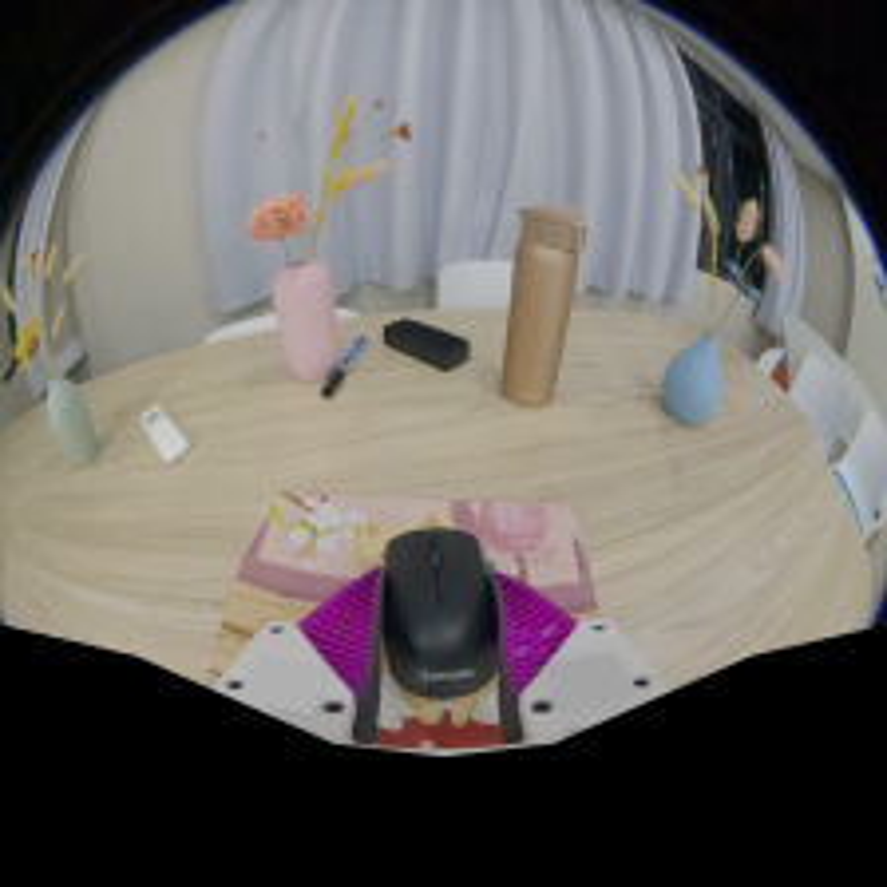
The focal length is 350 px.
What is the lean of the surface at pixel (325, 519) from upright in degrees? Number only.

89

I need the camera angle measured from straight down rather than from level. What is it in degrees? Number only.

48

